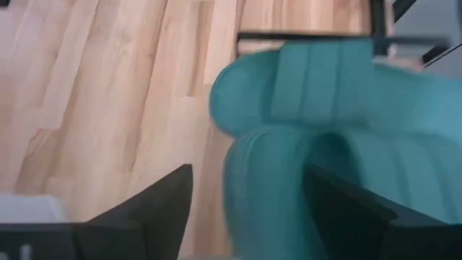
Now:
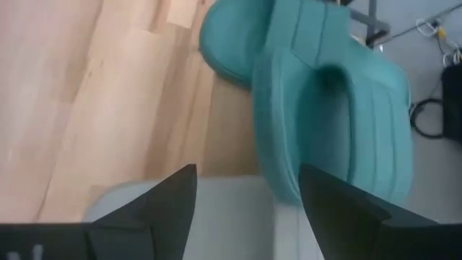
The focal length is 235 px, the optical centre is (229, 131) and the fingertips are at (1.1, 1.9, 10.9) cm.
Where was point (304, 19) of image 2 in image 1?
[314, 70]
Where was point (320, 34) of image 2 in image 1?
[336, 84]
